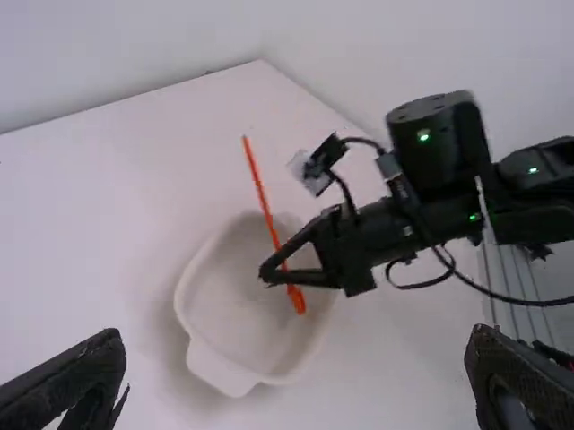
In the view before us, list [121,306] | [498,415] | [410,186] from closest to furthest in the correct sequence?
[498,415], [410,186], [121,306]

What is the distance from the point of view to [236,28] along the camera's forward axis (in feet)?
2.34

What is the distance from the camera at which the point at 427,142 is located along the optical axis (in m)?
0.26

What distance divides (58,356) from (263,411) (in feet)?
0.90

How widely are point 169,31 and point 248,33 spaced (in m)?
0.28

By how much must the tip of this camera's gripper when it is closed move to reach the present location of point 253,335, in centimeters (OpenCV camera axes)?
(-4.2, 8.3, 25.7)

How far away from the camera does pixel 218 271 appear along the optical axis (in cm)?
38.3

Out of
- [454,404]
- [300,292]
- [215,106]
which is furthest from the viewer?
[215,106]

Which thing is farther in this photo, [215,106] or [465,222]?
[215,106]

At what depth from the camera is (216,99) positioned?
0.65 meters

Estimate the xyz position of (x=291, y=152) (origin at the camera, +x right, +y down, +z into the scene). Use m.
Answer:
(-0.005, -0.121, 0.647)

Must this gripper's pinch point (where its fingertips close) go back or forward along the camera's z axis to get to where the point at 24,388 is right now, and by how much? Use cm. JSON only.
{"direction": "back", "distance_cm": 3.2}

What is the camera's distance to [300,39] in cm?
86.1

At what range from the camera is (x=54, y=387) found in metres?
0.07

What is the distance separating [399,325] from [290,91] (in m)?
0.61

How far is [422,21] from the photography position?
74.9 cm

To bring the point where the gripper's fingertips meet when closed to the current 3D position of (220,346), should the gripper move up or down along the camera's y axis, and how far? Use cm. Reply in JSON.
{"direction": "down", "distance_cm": 8.5}

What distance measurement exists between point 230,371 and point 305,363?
75mm

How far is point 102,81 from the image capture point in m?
0.48

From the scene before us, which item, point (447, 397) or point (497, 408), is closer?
point (497, 408)

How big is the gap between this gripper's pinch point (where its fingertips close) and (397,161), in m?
0.22

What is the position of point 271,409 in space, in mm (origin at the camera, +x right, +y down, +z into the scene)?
(-21, 172, 313)

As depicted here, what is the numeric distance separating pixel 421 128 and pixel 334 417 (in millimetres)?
277

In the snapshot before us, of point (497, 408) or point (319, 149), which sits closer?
point (497, 408)

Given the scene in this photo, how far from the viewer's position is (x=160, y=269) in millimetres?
355

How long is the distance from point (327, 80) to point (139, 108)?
0.52 m

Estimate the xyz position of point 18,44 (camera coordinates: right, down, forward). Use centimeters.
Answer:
(-27.7, -17.5, 34.9)
